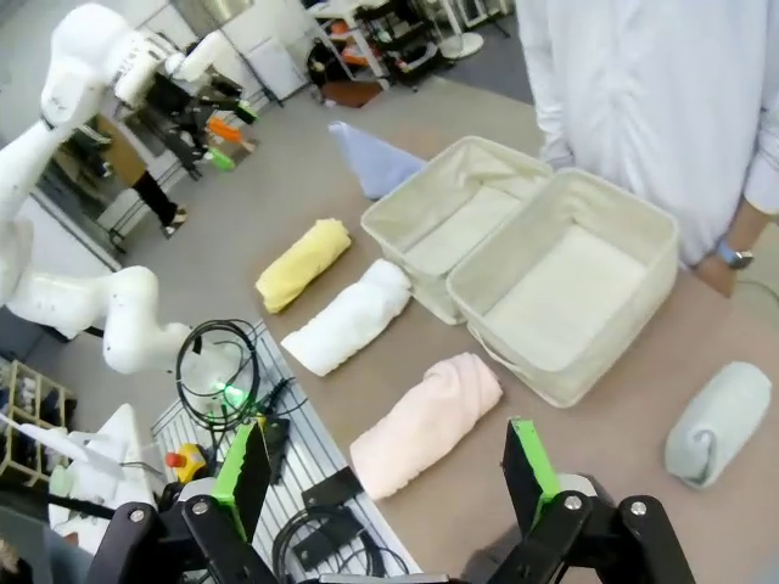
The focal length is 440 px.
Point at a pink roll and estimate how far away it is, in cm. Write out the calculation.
Position in the image: (440, 410)
Edge pixels: (363, 483), (485, 365)
Size in the image = sqrt((485 - 363)^2 + (483 - 365)^2) = 170 px
Physical size ≈ 23.6 cm
Depth = focal length * physical size / size in the image = 440 * 23.6 / 170 = 61.1 cm
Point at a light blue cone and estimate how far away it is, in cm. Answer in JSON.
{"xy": [380, 164], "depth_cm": 90.8}
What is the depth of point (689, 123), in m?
0.456
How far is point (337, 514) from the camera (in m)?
0.761
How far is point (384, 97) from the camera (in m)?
3.025
